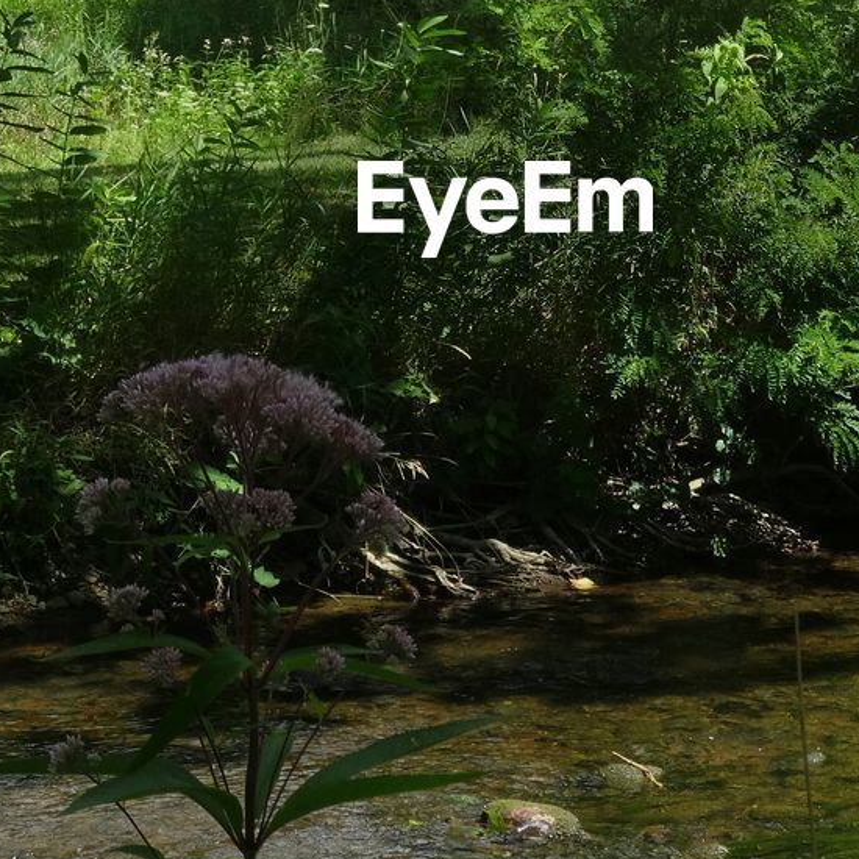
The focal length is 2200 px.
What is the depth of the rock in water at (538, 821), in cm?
557.0
